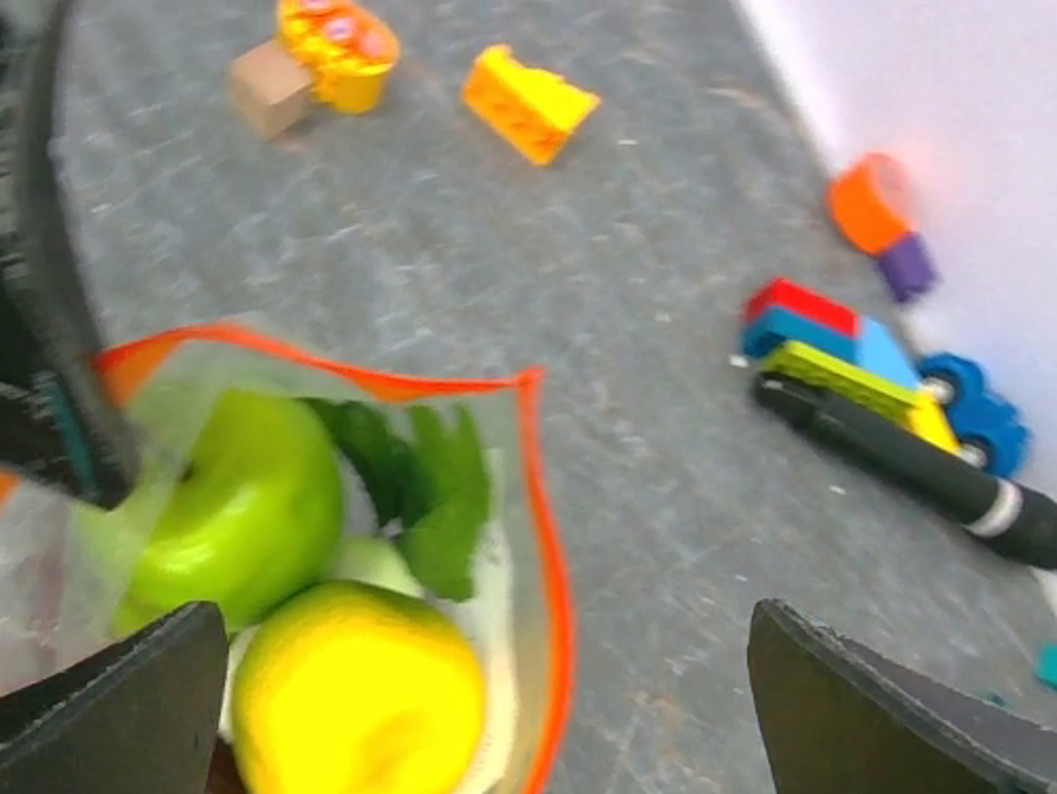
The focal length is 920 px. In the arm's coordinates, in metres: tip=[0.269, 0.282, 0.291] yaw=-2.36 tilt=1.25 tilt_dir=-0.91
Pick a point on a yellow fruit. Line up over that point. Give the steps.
Yellow fruit: at (359, 691)
Where the gripper would land: (342, 701)
Gap right in the picture: about 0.004 m
Gap up in the picture: about 0.003 m
Picture right, in the arm's axes = (cos(yaw), sin(yaw)) = (cos(-2.36), sin(-2.36)) = (-0.710, -0.704)
Picture up, in the arm's axes = (-sin(yaw), cos(yaw)) = (0.704, -0.710)
Move = gap right * picture right + gap up * picture up = 0.004 * (-0.710, -0.704) + 0.003 * (0.704, -0.710) = (-0.001, -0.005) m
New position = tip + move = (0.269, 0.282) + (-0.001, -0.005) = (0.268, 0.277) m
Distance to move = sqrt((-0.001)^2 + (-0.005)^2) = 0.005 m
Lined up before moving (within 0.02 m)? 0.005 < 0.02, so yes
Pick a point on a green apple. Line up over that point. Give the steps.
Green apple: at (221, 536)
Where the gripper would land: (342, 701)
Gap right in the picture: about -0.036 m
Gap up in the picture: about 0.043 m
Picture right, in the arm's axes = (cos(yaw), sin(yaw)) = (cos(-2.36), sin(-2.36)) = (-0.710, -0.704)
Picture up, in the arm's axes = (-sin(yaw), cos(yaw)) = (0.704, -0.710)
Move = gap right * picture right + gap up * picture up = -0.036 * (-0.710, -0.704) + 0.043 * (0.704, -0.710) = (0.056, -0.005) m
New position = tip + move = (0.269, 0.282) + (0.056, -0.005) = (0.325, 0.277) m
Distance to move = sqrt(0.056^2 + (-0.005)^2) = 0.056 m
Lined up before moving (within 0.02 m)? 0.056 >= 0.02, so no
